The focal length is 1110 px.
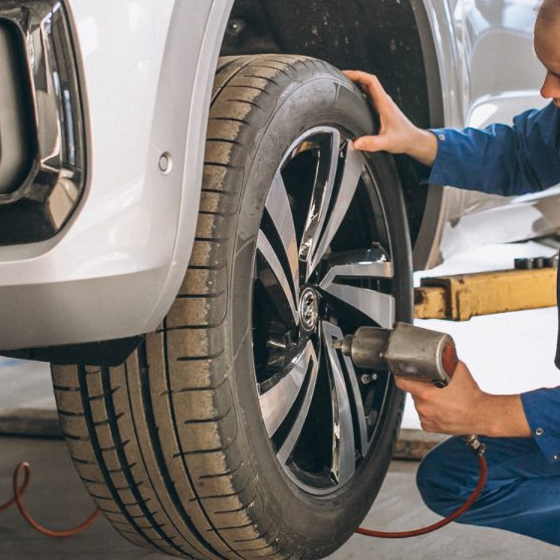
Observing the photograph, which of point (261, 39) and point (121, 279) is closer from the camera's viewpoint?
point (121, 279)

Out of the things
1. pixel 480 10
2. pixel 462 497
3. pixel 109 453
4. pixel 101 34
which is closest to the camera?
pixel 101 34

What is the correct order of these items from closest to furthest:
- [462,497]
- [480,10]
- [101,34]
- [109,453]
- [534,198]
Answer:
1. [101,34]
2. [109,453]
3. [462,497]
4. [480,10]
5. [534,198]

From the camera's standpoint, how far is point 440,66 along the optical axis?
2024mm

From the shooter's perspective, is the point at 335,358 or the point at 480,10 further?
the point at 480,10

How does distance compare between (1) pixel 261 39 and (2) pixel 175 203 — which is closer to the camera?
(2) pixel 175 203

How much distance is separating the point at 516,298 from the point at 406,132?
2.22 ft

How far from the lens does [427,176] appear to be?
76.8 inches

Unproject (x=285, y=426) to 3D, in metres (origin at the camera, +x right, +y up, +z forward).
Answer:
(0.01, -0.21, 1.59)

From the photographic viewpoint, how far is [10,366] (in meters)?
4.09

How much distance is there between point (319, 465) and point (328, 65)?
62cm

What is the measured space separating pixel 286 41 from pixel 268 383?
71 cm

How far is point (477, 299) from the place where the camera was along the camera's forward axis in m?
2.29

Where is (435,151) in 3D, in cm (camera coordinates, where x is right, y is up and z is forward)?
(27, 22, 190)

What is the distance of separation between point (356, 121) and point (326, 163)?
94 mm

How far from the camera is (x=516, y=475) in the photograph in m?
1.72

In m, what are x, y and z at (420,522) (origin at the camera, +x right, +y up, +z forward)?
(0.27, -0.46, 2.09)

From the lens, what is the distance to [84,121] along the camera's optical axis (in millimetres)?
1160

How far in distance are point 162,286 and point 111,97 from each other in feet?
0.73

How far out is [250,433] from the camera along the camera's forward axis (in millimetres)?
1430

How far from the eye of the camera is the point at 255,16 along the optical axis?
194 centimetres

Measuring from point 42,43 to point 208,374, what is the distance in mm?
453

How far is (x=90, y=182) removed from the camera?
45.9 inches
